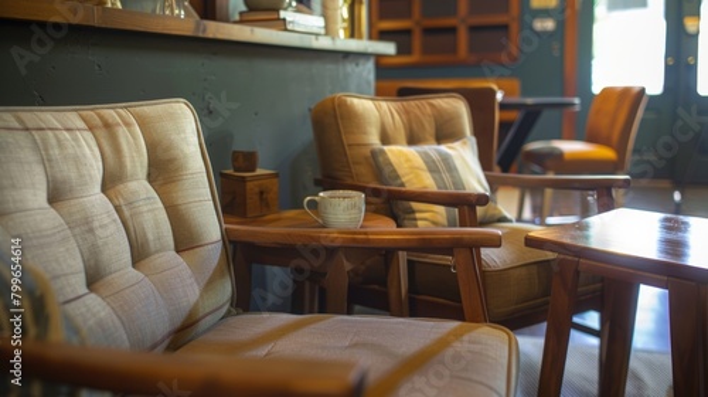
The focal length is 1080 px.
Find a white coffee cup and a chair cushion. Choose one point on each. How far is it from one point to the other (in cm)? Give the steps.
White coffee cup: pixel (337, 209), depth ≈ 208.1 cm
Chair cushion: pixel (500, 274), depth ≈ 221.0 cm
Offset in the image plane ≈ 35.7 cm
Depth offset = 221.0 − 208.1 = 12.9 cm
Total distance = √(offset in the image plane² + depth offset²) = √(35.7² + 12.9²) = 38.0 cm
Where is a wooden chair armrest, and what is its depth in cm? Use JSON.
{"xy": [367, 238], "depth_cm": 191.6}
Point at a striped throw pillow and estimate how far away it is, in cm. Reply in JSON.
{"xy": [435, 177], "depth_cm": 247.6}
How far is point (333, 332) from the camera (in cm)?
182.6
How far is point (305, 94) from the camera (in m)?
2.742
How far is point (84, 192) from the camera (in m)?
1.713
